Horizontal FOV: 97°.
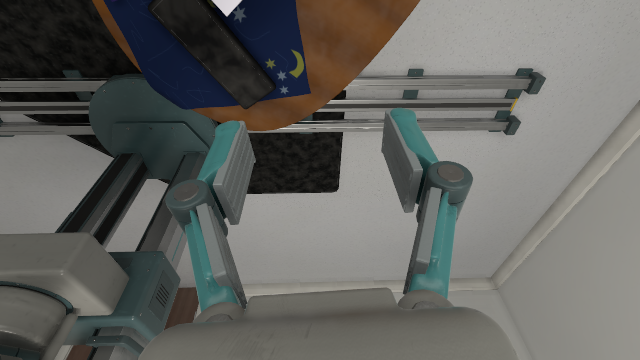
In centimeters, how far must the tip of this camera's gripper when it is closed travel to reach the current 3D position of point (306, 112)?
56.4

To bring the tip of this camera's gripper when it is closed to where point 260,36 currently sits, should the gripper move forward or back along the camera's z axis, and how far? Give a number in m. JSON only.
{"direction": "forward", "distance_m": 0.425}

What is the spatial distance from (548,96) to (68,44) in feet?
6.31

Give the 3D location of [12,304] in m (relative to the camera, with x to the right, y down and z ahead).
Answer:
(-0.526, 0.213, 0.489)

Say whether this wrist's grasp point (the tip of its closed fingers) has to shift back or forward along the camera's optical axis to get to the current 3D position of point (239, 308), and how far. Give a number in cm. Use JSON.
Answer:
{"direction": "back", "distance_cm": 6.6}

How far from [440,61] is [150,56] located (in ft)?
3.31

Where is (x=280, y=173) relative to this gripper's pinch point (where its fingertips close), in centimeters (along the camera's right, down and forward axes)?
(-20.5, -1.9, 136.2)

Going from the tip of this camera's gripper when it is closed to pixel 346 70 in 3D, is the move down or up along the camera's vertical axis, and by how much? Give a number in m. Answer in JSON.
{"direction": "up", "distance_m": 0.220}

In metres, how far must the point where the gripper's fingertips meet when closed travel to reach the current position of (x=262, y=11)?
0.51

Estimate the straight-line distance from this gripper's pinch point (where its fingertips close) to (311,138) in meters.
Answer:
1.23

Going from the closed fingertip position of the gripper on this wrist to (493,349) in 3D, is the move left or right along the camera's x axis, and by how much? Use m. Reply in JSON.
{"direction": "right", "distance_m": 0.031}

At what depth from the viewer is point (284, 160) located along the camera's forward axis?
1.44 m

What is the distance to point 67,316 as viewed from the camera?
56.1 cm

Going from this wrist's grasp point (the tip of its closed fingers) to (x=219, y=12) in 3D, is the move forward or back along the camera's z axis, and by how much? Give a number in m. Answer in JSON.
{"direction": "forward", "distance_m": 0.395}

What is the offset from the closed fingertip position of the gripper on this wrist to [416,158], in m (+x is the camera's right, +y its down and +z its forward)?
(0.037, 0.007, -0.029)

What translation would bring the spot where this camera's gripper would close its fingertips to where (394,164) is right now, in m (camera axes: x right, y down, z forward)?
(0.034, 0.008, -0.010)

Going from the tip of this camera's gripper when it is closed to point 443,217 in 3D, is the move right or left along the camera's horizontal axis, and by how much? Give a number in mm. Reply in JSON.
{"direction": "right", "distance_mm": 39}

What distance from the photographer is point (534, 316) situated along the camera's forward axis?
191.9 cm

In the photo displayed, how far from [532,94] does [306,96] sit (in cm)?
113.3

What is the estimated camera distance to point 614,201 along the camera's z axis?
1.40 meters
